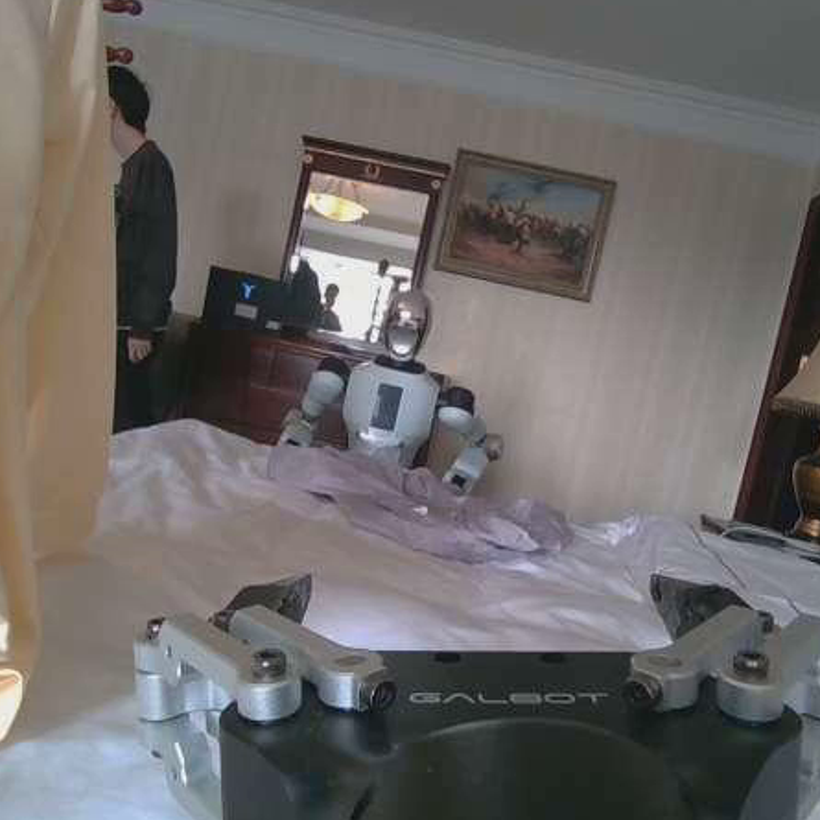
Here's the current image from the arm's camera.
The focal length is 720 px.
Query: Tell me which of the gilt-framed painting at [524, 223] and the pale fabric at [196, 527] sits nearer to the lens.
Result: pale fabric
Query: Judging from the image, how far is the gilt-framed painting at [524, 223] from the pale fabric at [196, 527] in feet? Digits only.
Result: 9.8
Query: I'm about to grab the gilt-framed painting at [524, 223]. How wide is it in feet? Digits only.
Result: 2.5
